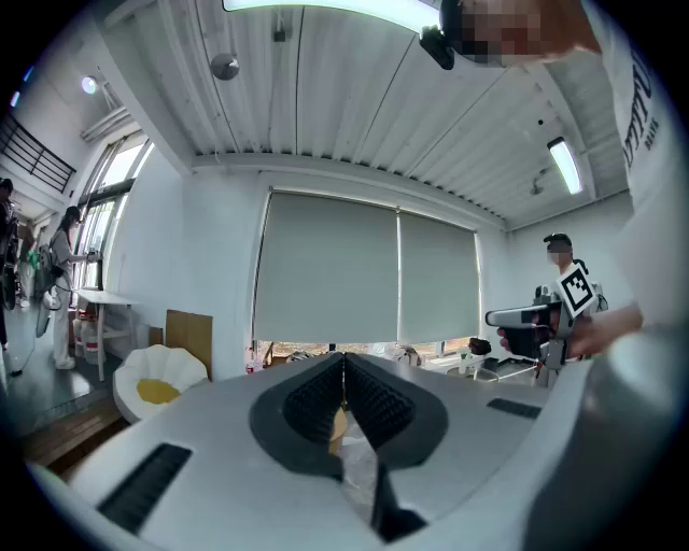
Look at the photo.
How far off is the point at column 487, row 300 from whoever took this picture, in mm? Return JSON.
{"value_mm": 2273}
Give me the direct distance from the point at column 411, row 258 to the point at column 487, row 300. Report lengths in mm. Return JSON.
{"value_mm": 1710}
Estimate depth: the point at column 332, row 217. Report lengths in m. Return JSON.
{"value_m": 1.934}
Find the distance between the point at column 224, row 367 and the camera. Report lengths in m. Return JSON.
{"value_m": 1.280}
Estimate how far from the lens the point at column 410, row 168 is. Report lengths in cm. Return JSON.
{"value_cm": 175.4}
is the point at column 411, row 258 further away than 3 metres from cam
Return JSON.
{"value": false}
